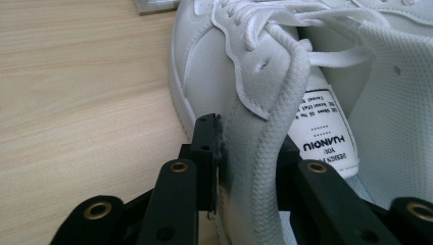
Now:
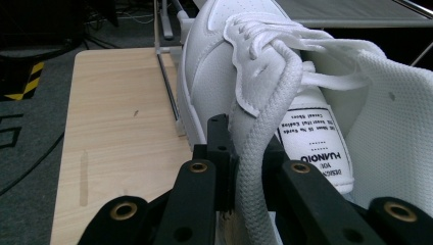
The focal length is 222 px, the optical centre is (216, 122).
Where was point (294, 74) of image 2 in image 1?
moved
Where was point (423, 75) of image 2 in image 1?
moved
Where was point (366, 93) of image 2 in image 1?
moved
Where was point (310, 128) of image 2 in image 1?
moved
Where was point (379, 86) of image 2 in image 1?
moved
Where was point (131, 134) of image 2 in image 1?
[54, 13]
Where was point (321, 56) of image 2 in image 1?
moved
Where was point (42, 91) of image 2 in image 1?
out of view
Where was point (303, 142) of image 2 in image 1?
moved
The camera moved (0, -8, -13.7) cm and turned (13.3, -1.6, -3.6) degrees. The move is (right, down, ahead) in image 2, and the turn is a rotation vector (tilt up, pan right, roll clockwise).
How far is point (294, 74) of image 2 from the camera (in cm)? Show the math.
Same point in image 1: it moved, so can't triangulate
Depth ≈ 8.8 cm
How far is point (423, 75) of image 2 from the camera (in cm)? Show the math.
Same point in image 1: it moved, so can't triangulate
Depth ≈ 7.9 cm
